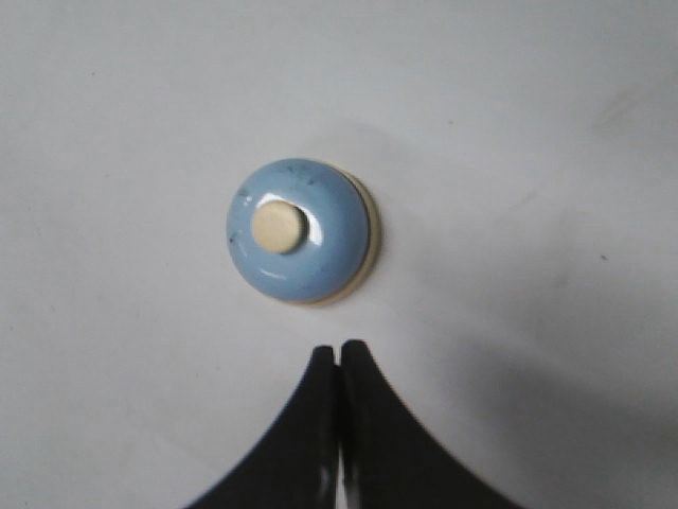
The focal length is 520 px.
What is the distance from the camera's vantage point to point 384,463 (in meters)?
0.070

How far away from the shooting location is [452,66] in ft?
0.757

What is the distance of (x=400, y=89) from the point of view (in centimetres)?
23.5

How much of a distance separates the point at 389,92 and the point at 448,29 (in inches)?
1.47

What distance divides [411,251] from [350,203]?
0.040 metres

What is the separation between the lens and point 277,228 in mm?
196

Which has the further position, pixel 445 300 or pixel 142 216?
pixel 142 216

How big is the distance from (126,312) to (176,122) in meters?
0.095

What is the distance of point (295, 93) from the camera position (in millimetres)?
245

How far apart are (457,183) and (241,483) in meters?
0.182

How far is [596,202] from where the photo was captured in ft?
0.707

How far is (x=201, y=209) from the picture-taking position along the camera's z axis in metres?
0.250

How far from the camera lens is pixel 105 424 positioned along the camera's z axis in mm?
253

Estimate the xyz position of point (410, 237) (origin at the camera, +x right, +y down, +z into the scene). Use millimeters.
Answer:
(33, -2, 230)

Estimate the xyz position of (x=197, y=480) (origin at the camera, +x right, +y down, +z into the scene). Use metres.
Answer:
(-0.064, 0.110, 0.242)

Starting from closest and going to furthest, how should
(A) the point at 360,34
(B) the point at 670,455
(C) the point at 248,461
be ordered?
(C) the point at 248,461
(B) the point at 670,455
(A) the point at 360,34

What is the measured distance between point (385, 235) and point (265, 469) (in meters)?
0.169

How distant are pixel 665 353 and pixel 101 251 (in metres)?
0.254

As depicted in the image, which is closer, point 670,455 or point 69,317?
point 670,455

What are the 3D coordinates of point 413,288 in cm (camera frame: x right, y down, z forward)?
(3.4, 2.0, 22.8)

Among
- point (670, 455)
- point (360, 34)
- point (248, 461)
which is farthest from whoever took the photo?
point (360, 34)

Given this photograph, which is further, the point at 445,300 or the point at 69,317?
the point at 69,317

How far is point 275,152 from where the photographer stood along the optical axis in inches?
9.63
